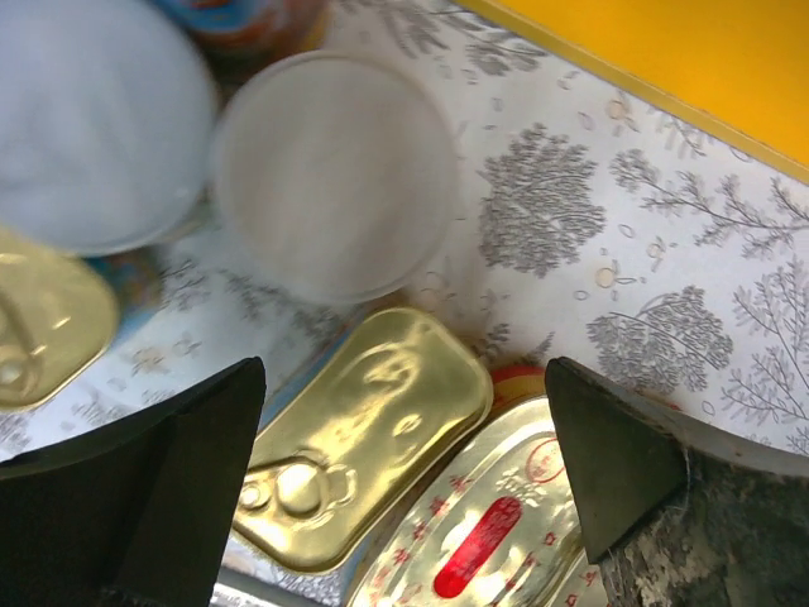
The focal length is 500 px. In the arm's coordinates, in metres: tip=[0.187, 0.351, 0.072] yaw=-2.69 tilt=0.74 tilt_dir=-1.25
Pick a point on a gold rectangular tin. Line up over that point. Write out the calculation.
Gold rectangular tin: at (402, 391)
Going straight down, the gripper lands at: (400, 355)
Gap right in the image: about 0.001 m
Gap up in the image: about -0.014 m
Image right, in the arm's axes = (cos(yaw), sin(yaw)) = (cos(-2.69), sin(-2.69)) = (-0.900, -0.436)
Image up, in the arm's axes = (-sin(yaw), cos(yaw)) = (0.436, -0.900)
Move = gap right * image right + gap up * image up = 0.001 * (-0.900, -0.436) + (-0.014) * (0.436, -0.900) = (-0.007, 0.012) m
Target = tip + move = (0.187, 0.351) + (-0.007, 0.012) = (0.180, 0.363) m
Length of the move = sqrt((-0.007)^2 + 0.012^2) = 0.014 m
Lined up before the move (within 0.02 m)? 0.014 < 0.02, so yes
